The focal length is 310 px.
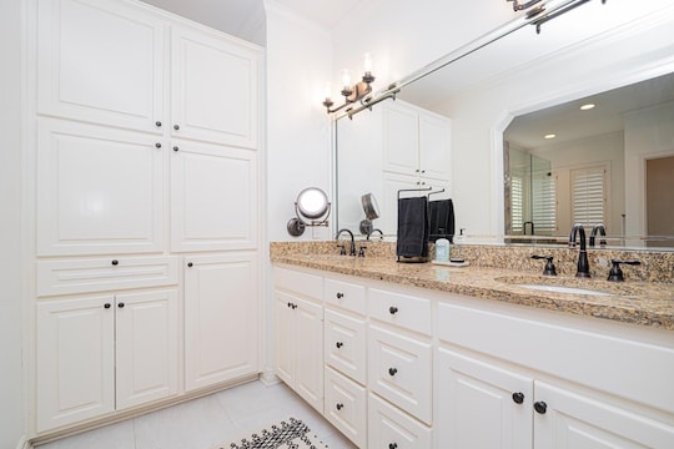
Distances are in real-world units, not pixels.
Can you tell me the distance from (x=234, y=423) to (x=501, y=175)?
6.35 ft

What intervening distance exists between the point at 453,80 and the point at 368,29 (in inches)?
36.1

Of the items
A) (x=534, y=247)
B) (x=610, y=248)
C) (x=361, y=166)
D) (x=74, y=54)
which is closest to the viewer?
(x=610, y=248)

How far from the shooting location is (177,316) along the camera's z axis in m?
1.95

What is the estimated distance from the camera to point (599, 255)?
113 centimetres

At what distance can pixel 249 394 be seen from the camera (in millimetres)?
2062

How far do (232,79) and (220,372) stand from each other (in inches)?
76.1

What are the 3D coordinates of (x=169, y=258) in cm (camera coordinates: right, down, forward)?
(-98, 20, 194)

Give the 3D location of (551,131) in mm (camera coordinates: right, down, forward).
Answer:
(949, -410, 1308)

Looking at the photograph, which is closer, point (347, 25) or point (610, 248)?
point (610, 248)

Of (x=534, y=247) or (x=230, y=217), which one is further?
(x=230, y=217)

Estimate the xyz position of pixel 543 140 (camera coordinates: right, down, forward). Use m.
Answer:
(0.93, -0.38, 1.33)

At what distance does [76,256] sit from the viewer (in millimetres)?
1708

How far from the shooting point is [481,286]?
94cm

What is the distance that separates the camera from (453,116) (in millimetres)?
1679

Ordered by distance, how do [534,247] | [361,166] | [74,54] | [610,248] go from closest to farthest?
1. [610,248]
2. [534,247]
3. [74,54]
4. [361,166]

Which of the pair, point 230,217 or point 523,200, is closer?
point 523,200

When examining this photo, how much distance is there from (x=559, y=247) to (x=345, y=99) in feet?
6.10

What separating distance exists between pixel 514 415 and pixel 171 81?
233cm

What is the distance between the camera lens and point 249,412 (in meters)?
1.86

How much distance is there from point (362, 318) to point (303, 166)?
1.41m

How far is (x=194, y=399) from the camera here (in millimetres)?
2026

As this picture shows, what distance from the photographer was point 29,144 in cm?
161
